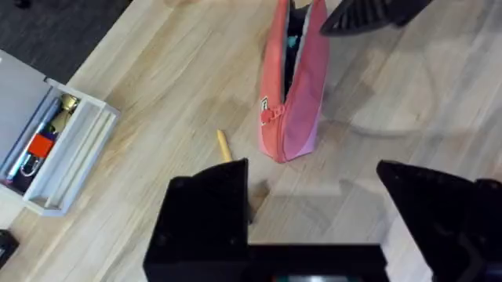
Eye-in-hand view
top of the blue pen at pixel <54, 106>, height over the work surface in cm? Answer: 3.8 cm
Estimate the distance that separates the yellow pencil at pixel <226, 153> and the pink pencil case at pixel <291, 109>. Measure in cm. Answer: 13.0 cm
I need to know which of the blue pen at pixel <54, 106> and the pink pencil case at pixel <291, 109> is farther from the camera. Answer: The blue pen
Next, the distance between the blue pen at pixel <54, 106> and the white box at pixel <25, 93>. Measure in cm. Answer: 4.4 cm
